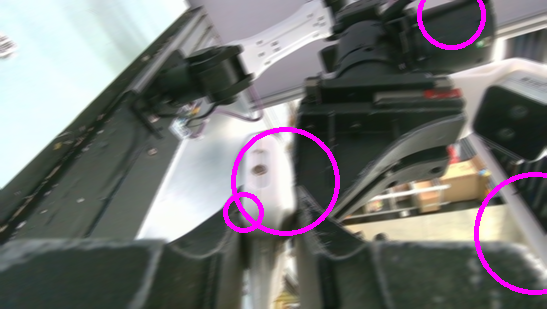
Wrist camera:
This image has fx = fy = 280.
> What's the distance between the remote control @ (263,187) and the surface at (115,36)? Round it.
roughly 0.43 metres
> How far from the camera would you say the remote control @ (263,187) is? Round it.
roughly 0.10 metres
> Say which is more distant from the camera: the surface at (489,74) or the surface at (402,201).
the surface at (402,201)
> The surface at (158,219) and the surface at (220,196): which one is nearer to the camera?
the surface at (158,219)
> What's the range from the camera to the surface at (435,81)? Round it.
roughly 0.16 metres
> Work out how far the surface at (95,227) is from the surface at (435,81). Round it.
roughly 0.36 metres
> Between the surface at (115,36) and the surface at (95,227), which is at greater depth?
the surface at (115,36)
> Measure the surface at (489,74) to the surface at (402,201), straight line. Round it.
roughly 4.26 metres
